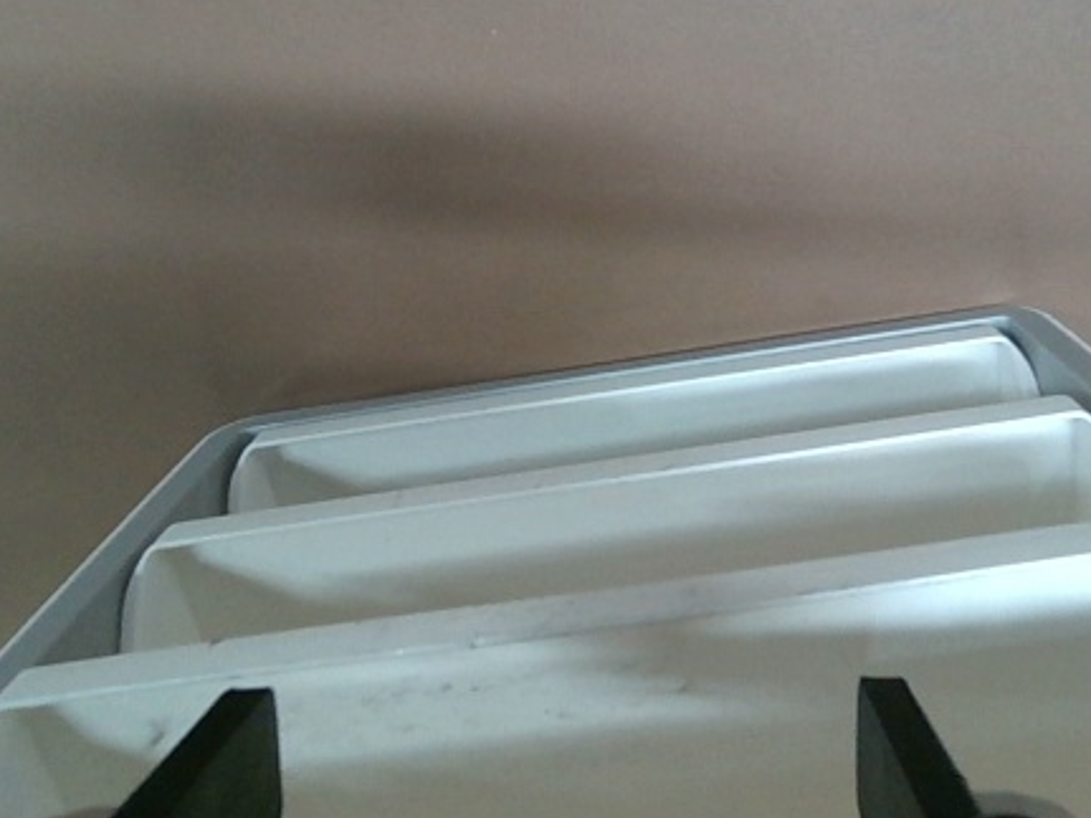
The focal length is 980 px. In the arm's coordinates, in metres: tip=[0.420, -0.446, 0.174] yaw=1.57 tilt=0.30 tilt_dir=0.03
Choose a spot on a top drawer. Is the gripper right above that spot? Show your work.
Top drawer: pixel (651, 715)
Spot straight below the gripper: (577, 616)
Gap right in the image ≈ 0.014 m
Gap up in the image ≈ -0.020 m
Image right, in the arm's axes = (cos(yaw), sin(yaw)) = (cos(1.57), sin(1.57)) = (0.001, 1.000)
Image up, in the arm's axes = (-sin(yaw), cos(yaw)) = (-1.000, 0.001)
Move = gap right × image right + gap up × image up = 0.014 × (0.001, 1.000) + (-0.020) × (-1.000, 0.001) = (0.020, 0.014) m
New position = tip + move = (0.420, -0.446) + (0.020, 0.014) = (0.440, -0.432) m
Length of the move = √(0.020² + 0.014²) = 0.024 m
Lined up (within 0.02 m)? 0.024 ≥ 0.02, so no
